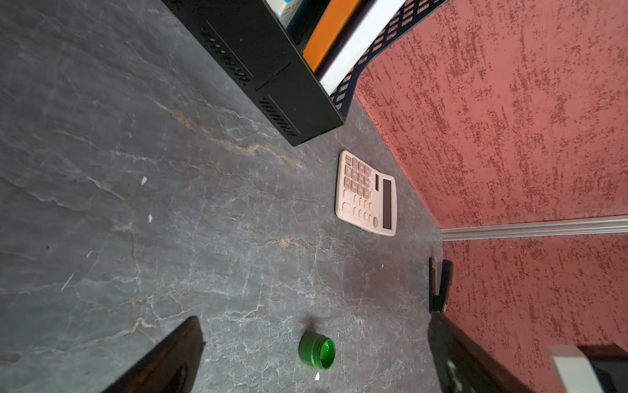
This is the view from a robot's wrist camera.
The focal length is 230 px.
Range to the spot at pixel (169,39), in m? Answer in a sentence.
Looking through the camera, the spot at pixel (169,39) is about 0.217 m away.
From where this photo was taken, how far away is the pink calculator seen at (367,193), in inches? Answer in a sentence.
The range from the camera to the pink calculator seen at (367,193) is 16.6 in.
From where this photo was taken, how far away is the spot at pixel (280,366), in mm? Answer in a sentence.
The estimated depth of the spot at pixel (280,366) from the camera is 255 mm.
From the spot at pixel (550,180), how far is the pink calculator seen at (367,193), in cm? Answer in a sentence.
The direct distance between the spot at pixel (550,180) and the pink calculator seen at (367,193) works out to 54.2 cm.
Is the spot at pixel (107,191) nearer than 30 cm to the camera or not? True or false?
true
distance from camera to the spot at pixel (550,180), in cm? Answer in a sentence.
The distance from the camera to the spot at pixel (550,180) is 58.6 cm.
